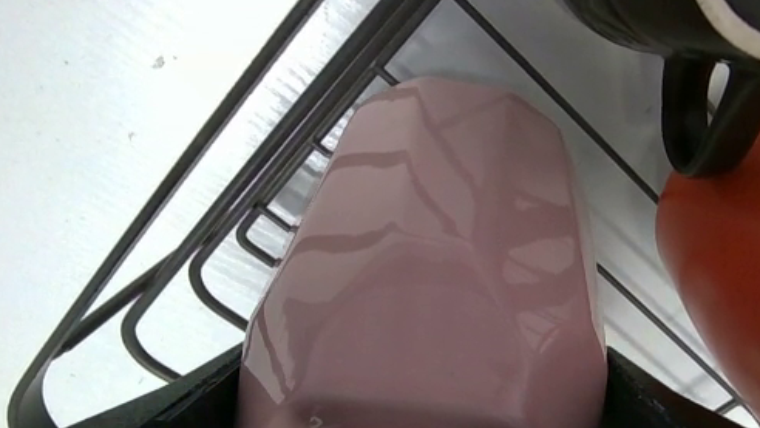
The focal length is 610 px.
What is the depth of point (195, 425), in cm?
10.1
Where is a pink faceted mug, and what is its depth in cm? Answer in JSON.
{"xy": [422, 379], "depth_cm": 9.7}
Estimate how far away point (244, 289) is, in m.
0.242
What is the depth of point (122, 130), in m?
0.207
